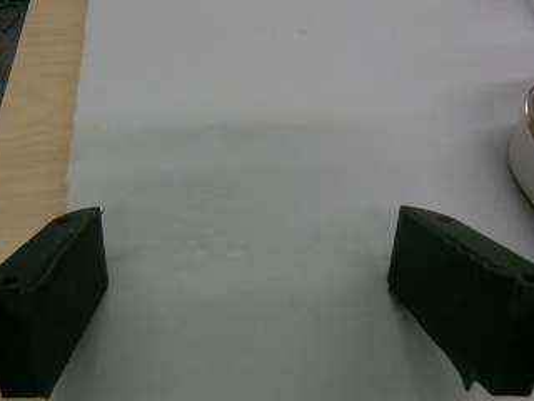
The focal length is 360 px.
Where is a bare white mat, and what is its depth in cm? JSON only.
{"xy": [267, 126], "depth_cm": 13.1}
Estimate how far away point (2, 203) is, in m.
0.135
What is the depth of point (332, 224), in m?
0.111
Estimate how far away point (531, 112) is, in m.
0.104
